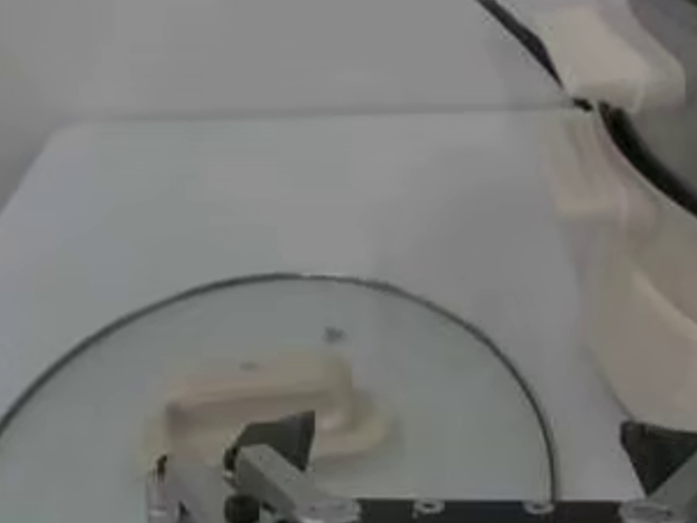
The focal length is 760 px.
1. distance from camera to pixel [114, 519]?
36.4 centimetres.
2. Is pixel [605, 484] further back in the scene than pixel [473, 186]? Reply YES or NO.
NO.
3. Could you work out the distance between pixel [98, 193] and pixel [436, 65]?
28.8 centimetres.
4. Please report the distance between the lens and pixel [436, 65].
63.9 centimetres.
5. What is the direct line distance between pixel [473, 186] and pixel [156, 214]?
23.3 centimetres.
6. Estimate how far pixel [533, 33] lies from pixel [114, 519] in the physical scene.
47.4 centimetres.
